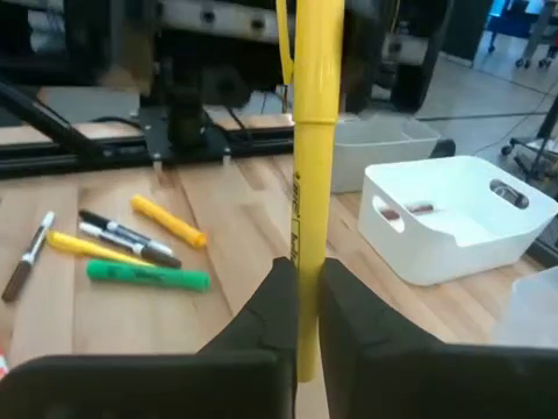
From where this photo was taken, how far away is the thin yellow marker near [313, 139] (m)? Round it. 0.09 m
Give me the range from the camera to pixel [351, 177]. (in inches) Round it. 21 in
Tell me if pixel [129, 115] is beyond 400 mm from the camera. yep
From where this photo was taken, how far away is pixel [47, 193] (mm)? 477 mm
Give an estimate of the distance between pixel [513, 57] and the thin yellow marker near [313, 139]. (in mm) 5868 mm
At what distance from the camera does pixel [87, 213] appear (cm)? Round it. 44 cm
